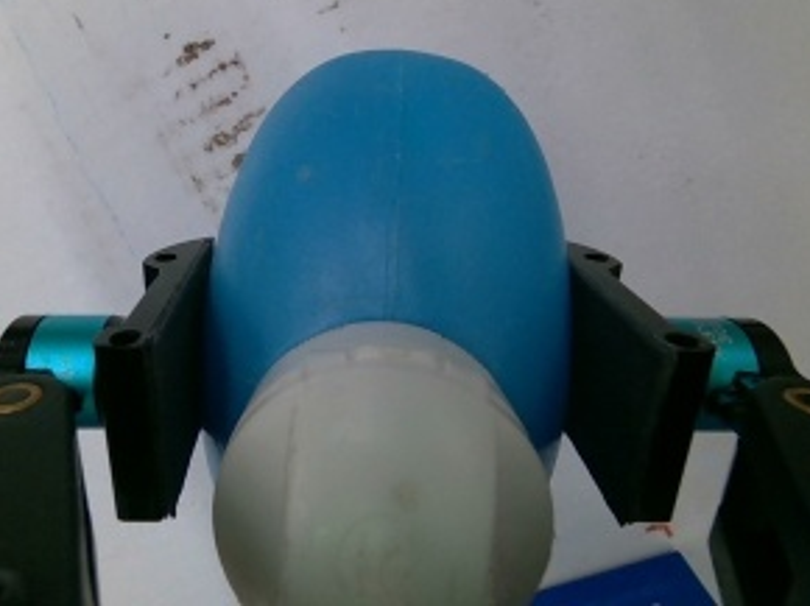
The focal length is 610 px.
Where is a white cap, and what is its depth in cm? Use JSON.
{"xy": [384, 498], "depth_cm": 5.7}
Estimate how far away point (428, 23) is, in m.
0.223
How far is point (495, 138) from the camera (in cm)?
9.6
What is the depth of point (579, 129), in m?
0.225
